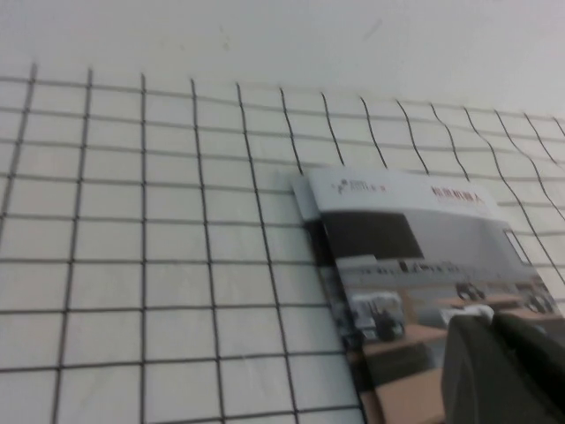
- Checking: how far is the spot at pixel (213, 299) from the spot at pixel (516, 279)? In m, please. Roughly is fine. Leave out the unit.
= 0.28
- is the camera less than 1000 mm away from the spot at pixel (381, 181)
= Yep.
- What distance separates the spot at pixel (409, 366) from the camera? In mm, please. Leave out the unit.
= 390
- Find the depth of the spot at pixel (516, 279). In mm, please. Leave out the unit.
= 491
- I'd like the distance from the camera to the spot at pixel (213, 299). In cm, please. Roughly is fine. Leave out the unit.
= 40
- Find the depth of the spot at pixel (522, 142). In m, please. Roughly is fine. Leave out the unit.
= 0.68
